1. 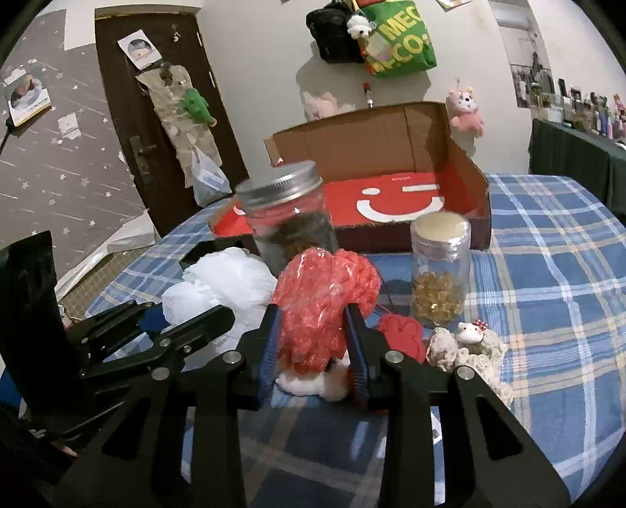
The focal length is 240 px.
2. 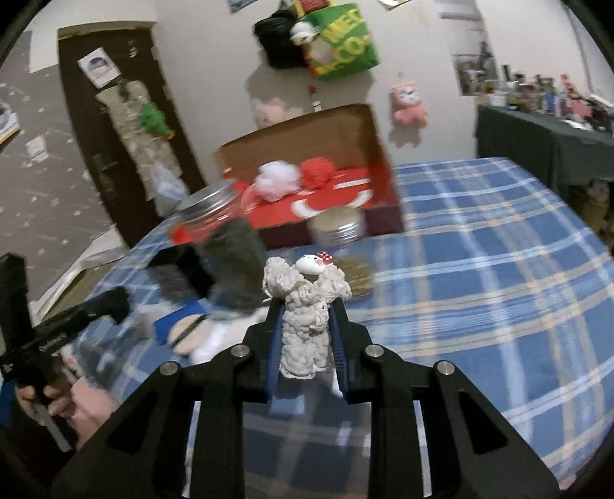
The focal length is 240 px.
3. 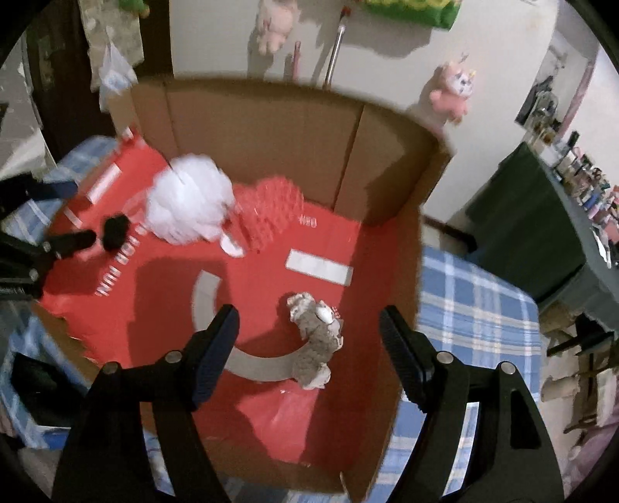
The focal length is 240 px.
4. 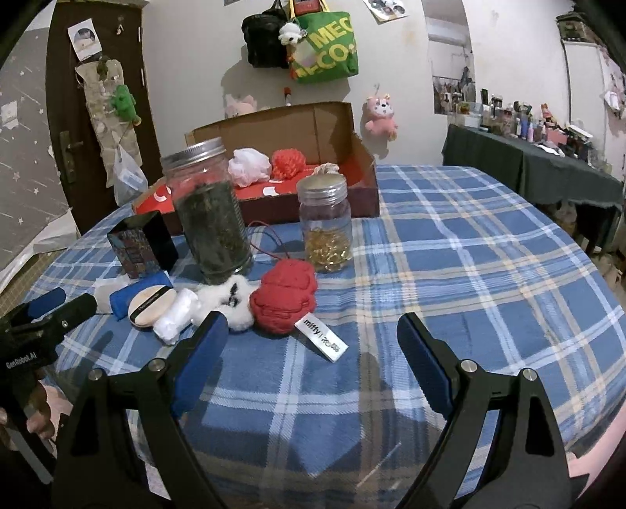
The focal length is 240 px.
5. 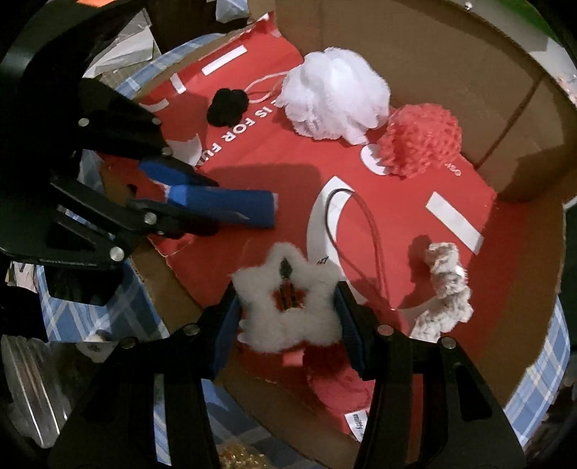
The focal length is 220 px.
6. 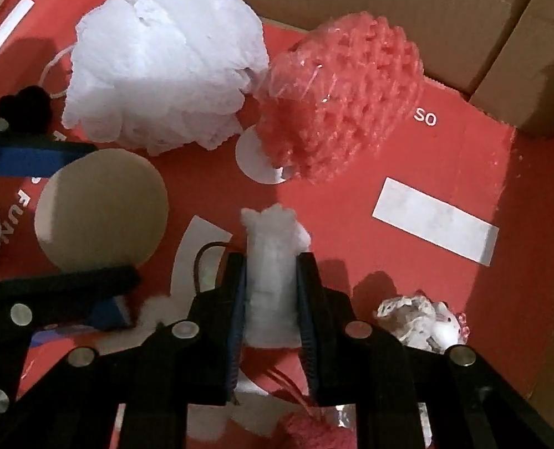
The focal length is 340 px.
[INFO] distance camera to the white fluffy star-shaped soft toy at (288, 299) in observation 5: 11.4 cm
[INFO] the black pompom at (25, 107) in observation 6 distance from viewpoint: 14.5 cm
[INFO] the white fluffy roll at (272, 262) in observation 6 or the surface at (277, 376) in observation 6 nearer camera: The white fluffy roll at (272, 262) in observation 6
